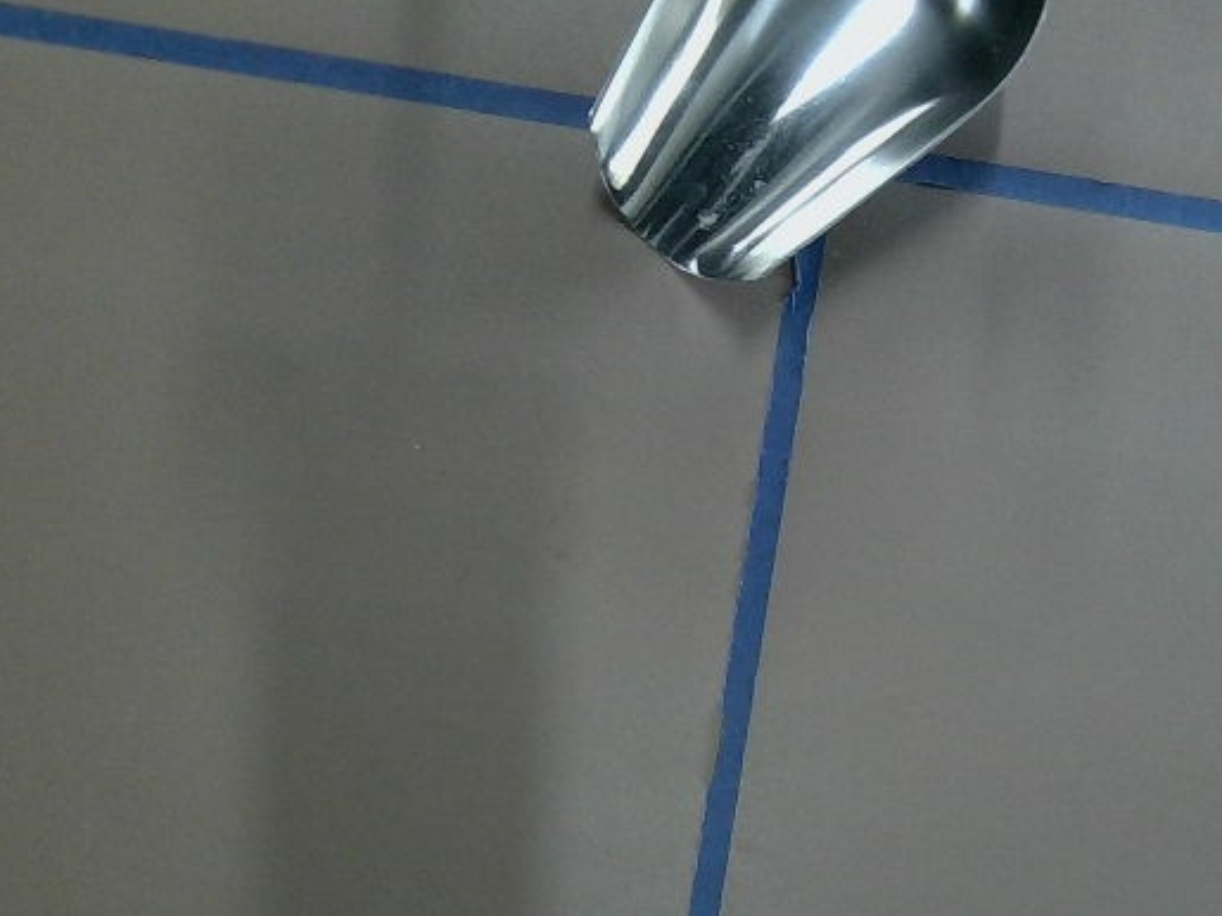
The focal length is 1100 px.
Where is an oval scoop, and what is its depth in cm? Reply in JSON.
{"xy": [805, 53], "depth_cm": 31.7}
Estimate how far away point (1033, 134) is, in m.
0.344
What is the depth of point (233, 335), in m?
0.339
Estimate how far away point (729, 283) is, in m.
0.343
